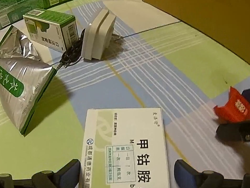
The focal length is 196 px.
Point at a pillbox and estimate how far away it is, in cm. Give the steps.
Position in the image: (124, 165)
Endpoints: (80, 166), (167, 163)
Apparent size = √((167 − 80)² + (166 − 163)²) = 87 px
Physical size ≈ 6.5 cm
Distance from the camera = focal length × physical size ÷ apparent size = 196 × 6.5 ÷ 87 = 14.6 cm
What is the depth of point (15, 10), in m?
0.35
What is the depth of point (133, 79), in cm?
24.5
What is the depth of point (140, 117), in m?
0.17
